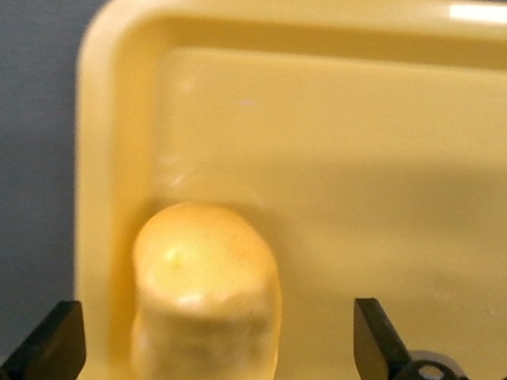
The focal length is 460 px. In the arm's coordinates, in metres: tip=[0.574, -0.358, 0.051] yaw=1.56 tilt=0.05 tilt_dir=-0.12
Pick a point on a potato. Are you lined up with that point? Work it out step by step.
Potato: at (204, 311)
Going straight down, the gripper lands at: (221, 322)
Error right in the image ≈ -0.006 m
Error up in the image ≈ 0.005 m
Image right, in the arm's axes = (cos(yaw), sin(yaw)) = (cos(1.56), sin(1.56)) = (0.011, 1.000)
Image up, in the arm's axes = (-sin(yaw), cos(yaw)) = (-1.000, 0.011)
Move = error right * image right + error up * image up = -0.006 * (0.011, 1.000) + 0.005 * (-1.000, 0.011) = (-0.005, -0.006) m
Goal = tip + move = (0.574, -0.358) + (-0.005, -0.006) = (0.569, -0.364) m
Distance to move = sqrt((-0.005)^2 + (-0.006)^2) = 0.008 m
Lined up (within 0.02 m)? 0.008 < 0.02, so yes
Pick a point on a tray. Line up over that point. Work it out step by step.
Tray: at (400, 199)
Going straight down, the gripper lands at: (221, 322)
Error right in the image ≈ 0.082 m
Error up in the image ≈ 0.033 m
Image right, in the arm's axes = (cos(yaw), sin(yaw)) = (cos(1.56), sin(1.56)) = (0.011, 1.000)
Image up, in the arm's axes = (-sin(yaw), cos(yaw)) = (-1.000, 0.011)
Move = error right * image right + error up * image up = 0.082 * (0.011, 1.000) + 0.033 * (-1.000, 0.011) = (-0.032, 0.082) m
Goal = tip + move = (0.574, -0.358) + (-0.032, 0.082) = (0.542, -0.276) m
Distance to move = sqrt((-0.032)^2 + 0.082^2) = 0.088 m
Lined up to begin with (within 0.02 m)? 0.088 >= 0.02, so no
